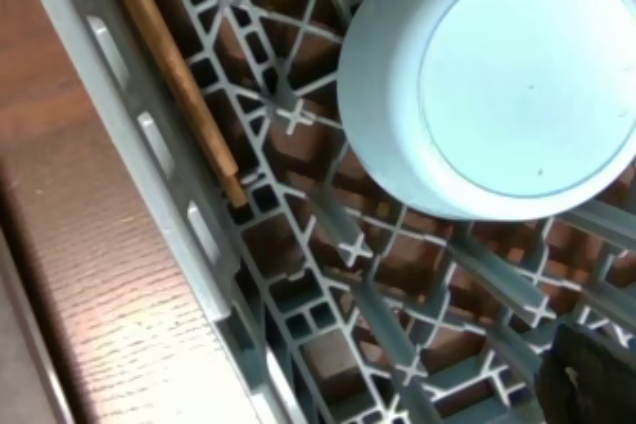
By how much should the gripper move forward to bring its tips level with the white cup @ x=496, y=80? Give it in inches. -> I'd say 5.2 inches.
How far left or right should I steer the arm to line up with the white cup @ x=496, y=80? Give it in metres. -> Looks like 0.092 metres right.
